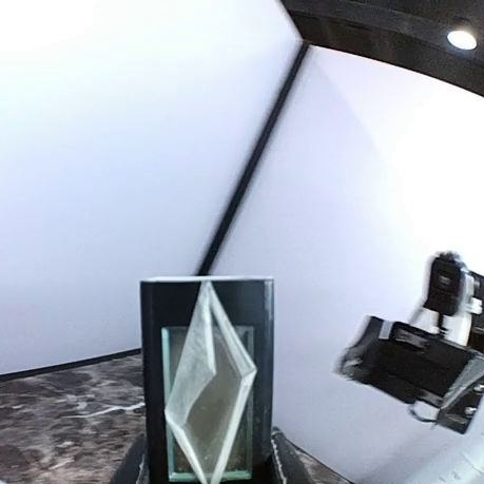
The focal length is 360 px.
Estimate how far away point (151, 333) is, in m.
0.076
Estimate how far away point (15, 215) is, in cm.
50.9
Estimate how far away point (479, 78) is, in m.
2.081
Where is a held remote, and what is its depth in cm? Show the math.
Location: (207, 348)
Opposite edges: (144, 390), (271, 390)
Apparent size = 271 − 144 = 127 px
True size ≈ 2.8 cm
Depth = focal length × true size ÷ apparent size = 360 × 2.8 ÷ 127 = 7.9 cm
